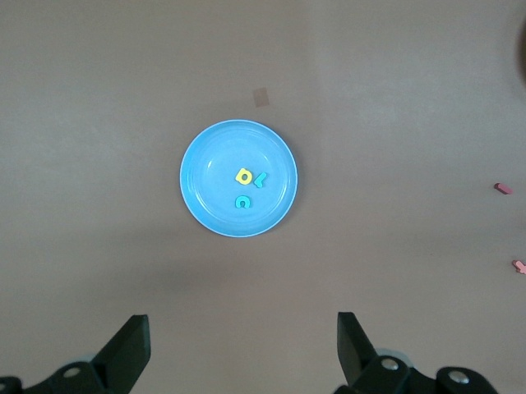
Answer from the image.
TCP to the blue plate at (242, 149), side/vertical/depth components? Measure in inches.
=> Left 1.2 inches, up 4.5 inches, forward 15.5 inches
